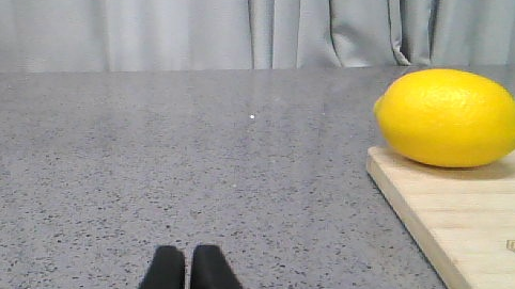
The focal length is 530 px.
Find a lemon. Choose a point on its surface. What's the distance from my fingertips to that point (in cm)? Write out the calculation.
Where the fingertips would meet: at (186, 282), depth ≈ 11.6 cm
Lemon: at (452, 117), depth ≈ 32.0 cm
Forward = object depth − fingertip depth = 32.0 − 11.6 = 20.4 cm
Right of the fingertips ≈ 15.9 cm
Down from the fingertips ≈ -4.2 cm
Straight-line distance = √(forward² + right² + down²) = √(20.4² + 15.9² + (-4.2)²) = 26.2 cm
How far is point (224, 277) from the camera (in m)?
0.096
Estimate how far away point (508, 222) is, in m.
0.286
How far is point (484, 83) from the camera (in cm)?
32.9
